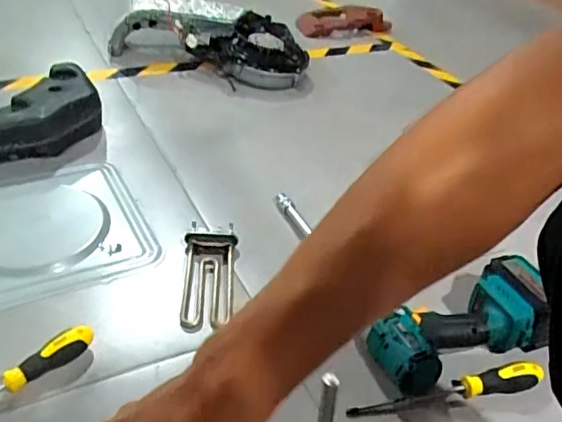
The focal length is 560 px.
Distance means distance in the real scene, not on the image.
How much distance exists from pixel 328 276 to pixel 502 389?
51.9 cm

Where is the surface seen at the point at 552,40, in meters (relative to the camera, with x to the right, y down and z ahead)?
(0.116, -0.073, 0.241)

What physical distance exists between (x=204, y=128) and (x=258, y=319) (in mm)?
894

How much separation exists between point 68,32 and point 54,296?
0.922 metres

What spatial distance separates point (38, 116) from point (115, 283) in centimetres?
35.9

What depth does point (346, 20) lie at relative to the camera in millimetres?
1491

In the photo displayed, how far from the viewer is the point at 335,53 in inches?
56.27

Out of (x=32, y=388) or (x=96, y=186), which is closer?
(x=32, y=388)

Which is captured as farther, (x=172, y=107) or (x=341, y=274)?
(x=172, y=107)

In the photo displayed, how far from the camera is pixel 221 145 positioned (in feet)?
3.530

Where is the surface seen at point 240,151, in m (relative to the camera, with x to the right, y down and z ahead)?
(-0.080, -0.116, 1.087)

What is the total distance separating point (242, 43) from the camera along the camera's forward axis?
4.068 feet

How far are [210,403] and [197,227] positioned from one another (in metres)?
0.581

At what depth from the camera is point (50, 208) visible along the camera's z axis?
87.9 centimetres

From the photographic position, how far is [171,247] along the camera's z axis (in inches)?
31.63

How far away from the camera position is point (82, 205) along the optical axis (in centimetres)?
86.9

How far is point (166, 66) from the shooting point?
1.297 metres

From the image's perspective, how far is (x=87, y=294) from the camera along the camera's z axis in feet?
2.400

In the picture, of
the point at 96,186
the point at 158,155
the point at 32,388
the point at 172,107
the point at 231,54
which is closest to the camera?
the point at 32,388

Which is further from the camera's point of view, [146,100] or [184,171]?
[146,100]

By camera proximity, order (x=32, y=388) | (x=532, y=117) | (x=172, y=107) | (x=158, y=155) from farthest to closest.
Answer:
(x=172, y=107) → (x=158, y=155) → (x=32, y=388) → (x=532, y=117)

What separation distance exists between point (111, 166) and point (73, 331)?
38.6 cm

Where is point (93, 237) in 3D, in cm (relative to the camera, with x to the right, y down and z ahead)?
(-27.7, 3.9, 82.0)
